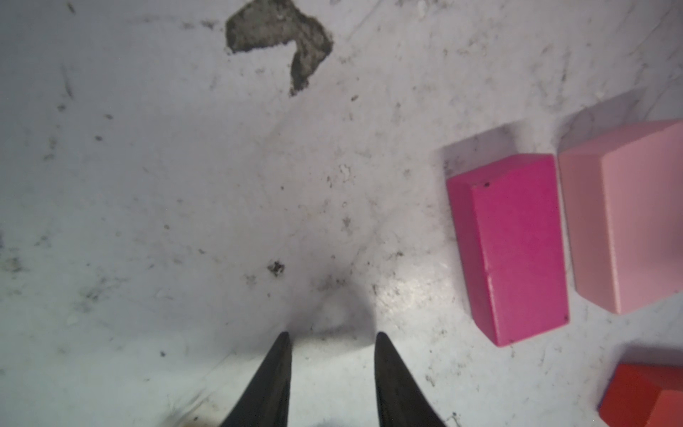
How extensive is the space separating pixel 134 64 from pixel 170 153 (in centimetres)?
2.6

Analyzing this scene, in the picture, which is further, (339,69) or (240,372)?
(240,372)

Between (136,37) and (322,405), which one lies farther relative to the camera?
(322,405)

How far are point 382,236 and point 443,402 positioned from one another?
0.082 meters

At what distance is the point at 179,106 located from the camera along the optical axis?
0.077 meters

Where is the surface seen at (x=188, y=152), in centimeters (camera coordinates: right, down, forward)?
(-4.9, -1.8, 8.0)

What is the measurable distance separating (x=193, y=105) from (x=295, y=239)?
0.173 ft

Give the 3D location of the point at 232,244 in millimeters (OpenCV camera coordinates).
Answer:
(-37, 12, 88)

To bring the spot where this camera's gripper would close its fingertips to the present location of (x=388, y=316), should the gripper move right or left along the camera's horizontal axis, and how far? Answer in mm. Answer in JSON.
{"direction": "right", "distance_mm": 23}

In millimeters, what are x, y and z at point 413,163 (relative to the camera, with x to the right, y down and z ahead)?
(28, -16, 86)

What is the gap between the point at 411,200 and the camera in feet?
0.293

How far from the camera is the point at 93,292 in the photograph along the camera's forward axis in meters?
0.087

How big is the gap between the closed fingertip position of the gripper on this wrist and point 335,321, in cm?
0.9

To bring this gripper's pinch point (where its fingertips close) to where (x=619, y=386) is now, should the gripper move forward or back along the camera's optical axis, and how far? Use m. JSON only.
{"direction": "forward", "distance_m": 0.018}

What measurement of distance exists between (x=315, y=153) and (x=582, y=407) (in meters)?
0.171

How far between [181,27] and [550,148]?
0.131 meters

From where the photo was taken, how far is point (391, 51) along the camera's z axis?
78mm

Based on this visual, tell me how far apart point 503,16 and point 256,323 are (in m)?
0.134

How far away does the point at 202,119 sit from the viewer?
7.8 cm

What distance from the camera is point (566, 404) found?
11.6 centimetres

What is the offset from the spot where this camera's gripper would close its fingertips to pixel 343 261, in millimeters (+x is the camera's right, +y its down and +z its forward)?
(4, -32, -2)

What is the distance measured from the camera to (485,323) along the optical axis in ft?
0.304

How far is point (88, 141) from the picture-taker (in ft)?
0.252

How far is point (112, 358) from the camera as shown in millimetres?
93

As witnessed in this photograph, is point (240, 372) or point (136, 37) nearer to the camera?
point (136, 37)
